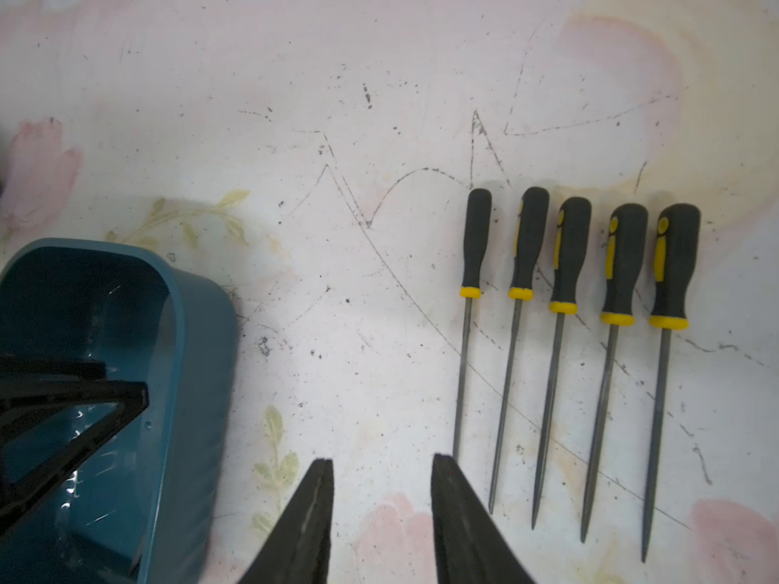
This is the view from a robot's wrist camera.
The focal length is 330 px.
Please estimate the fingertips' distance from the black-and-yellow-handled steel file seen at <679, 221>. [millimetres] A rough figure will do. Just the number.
193
